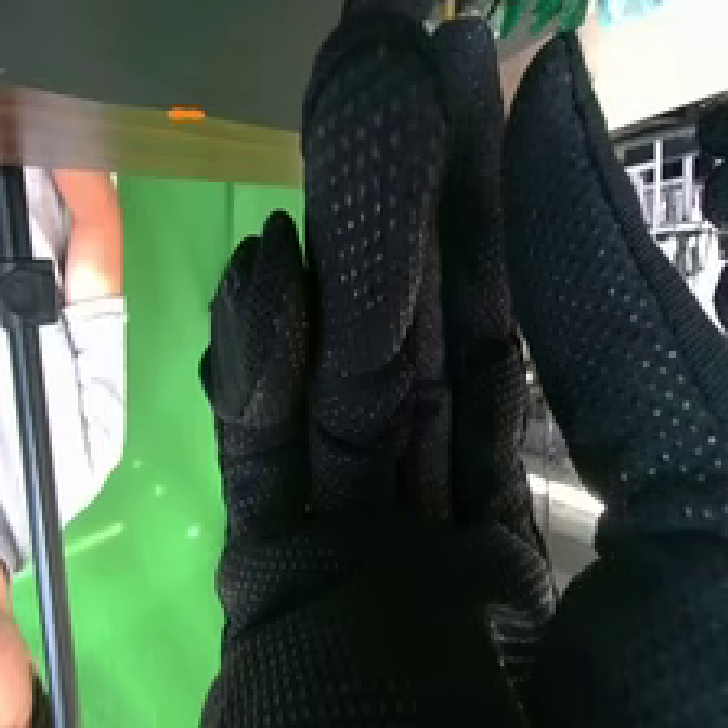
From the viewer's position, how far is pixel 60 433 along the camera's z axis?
2.130 feet

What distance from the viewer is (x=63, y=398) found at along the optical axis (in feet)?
2.13

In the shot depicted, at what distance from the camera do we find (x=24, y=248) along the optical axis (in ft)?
1.02

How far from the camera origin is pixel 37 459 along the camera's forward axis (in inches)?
12.47

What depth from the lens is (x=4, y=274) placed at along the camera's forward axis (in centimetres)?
29.6

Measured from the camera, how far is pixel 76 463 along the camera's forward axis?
67.0 cm
